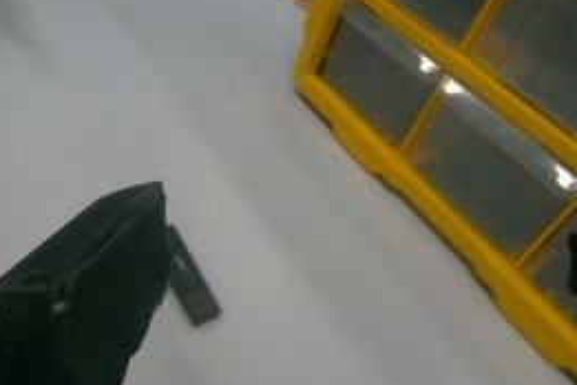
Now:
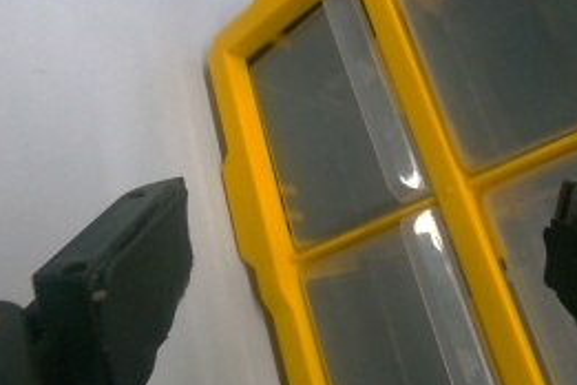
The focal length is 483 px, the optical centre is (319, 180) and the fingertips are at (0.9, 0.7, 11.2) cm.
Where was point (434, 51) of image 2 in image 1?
[413, 4]
